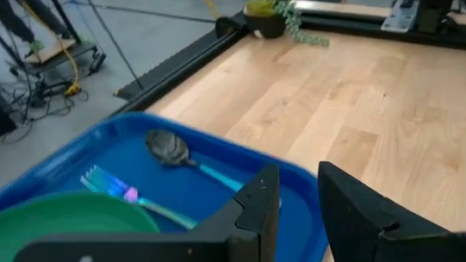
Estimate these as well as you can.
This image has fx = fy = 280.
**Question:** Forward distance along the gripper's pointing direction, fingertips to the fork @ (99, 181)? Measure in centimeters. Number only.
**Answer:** 18.5

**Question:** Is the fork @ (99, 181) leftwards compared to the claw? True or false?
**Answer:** True

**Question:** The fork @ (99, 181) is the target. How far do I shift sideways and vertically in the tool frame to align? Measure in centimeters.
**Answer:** left by 21.3; down by 11.2

